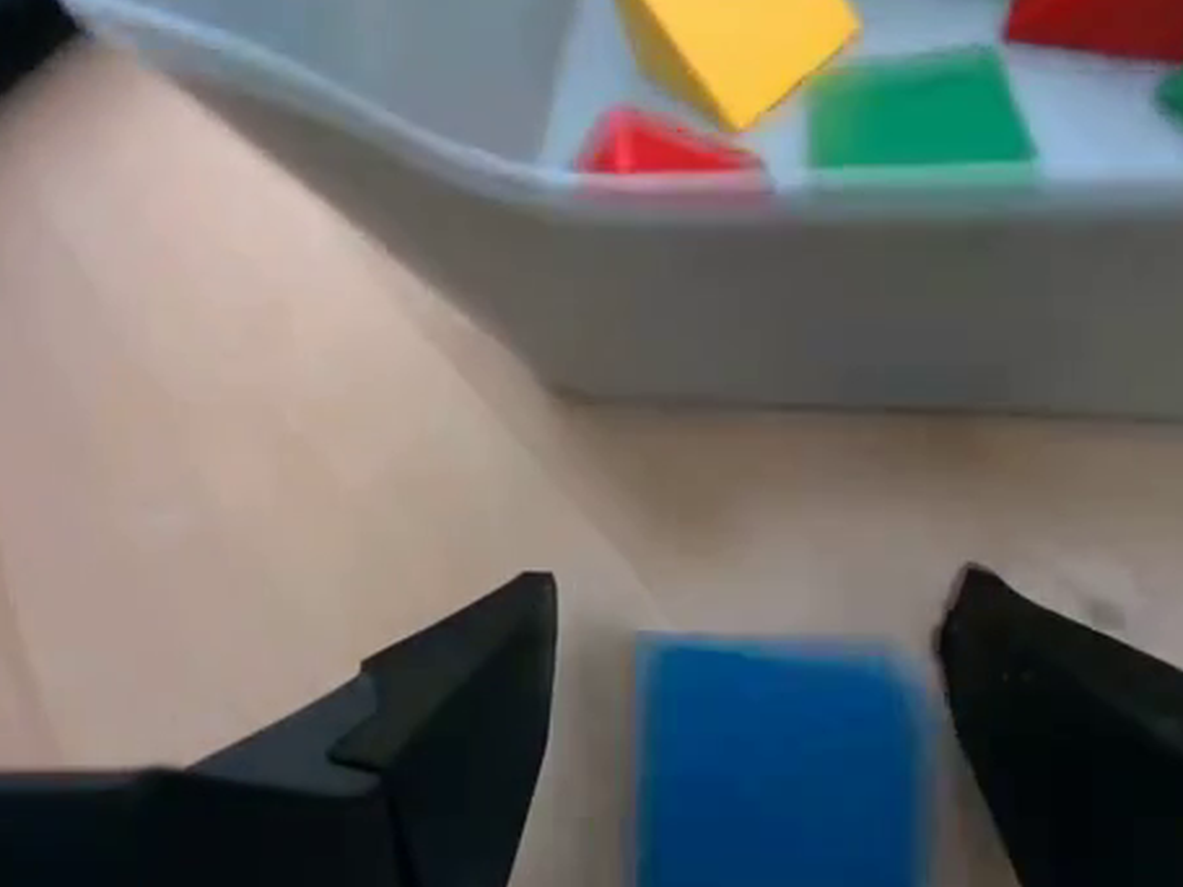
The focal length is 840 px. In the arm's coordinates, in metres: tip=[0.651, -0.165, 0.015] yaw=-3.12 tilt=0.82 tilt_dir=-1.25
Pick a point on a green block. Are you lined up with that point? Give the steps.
Green block: pixel (922, 107)
Going straight down, the gripper lands at: (773, 615)
Offset right in the picture: about 0.029 m
Offset up in the picture: about 0.076 m
Picture right, in the arm's axes = (cos(yaw), sin(yaw)) = (cos(-3.12), sin(-3.12)) = (-1.000, -0.022)
Picture up, in the arm's axes = (-sin(yaw), cos(yaw)) = (0.022, -1.000)
Move = offset right * picture right + offset up * picture up = 0.029 * (-1.000, -0.022) + 0.076 * (0.022, -1.000) = (-0.027, -0.077) m
Target = tip + move = (0.651, -0.165) + (-0.027, -0.077) = (0.624, -0.242) m
Length of the move = sqrt((-0.027)^2 + (-0.077)^2) = 0.082 m
Lined up (within 0.02 m)? 0.082 >= 0.02, so no
